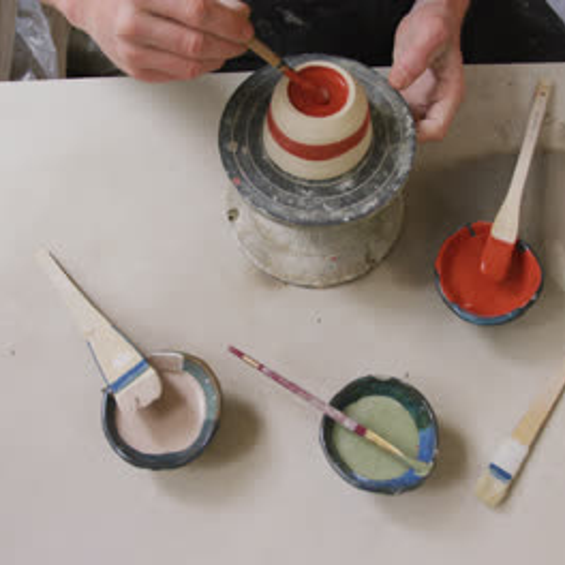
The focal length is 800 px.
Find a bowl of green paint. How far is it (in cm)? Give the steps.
Location: (386, 422)
Edges: (371, 491), (390, 377)
Apparent size = √((390 − 371)² + (491 − 377)²) = 116 px
True size ≈ 9.9 cm
Depth = focal length × true size / apparent size = 800 × 9.9 / 116 = 68.3 cm
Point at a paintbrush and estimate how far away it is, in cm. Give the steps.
Location: (334, 414)
Edges: (227, 347), (426, 471)
Apparent size = √((426 − 227)² + (471 − 347)²) = 234 px
True size ≈ 19.3 cm
Depth = focal length × true size / apparent size = 800 × 19.3 / 234 = 66.0 cm
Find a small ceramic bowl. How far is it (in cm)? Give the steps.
Location: (414, 411)
Edges: (379, 377), (390, 493)
Apparent size = √((390 − 379)² + (493 − 377)²) = 117 px
True size ≈ 10.0 cm
Depth = focal length × true size / apparent size = 800 × 10.0 / 117 = 68.4 cm
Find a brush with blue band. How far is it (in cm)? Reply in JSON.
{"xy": [529, 426], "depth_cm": 69.0}
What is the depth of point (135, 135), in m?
0.836
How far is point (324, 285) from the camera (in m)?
0.761
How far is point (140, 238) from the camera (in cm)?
79.6
